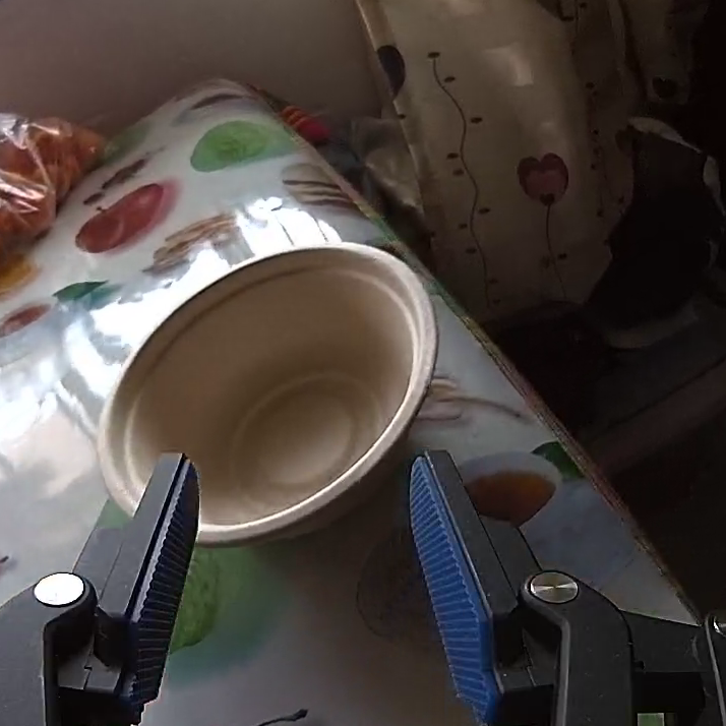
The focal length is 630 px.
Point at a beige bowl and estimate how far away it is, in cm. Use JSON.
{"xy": [291, 375], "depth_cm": 26.6}
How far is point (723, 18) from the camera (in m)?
0.615
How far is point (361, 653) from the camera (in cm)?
17.6
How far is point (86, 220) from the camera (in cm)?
50.7
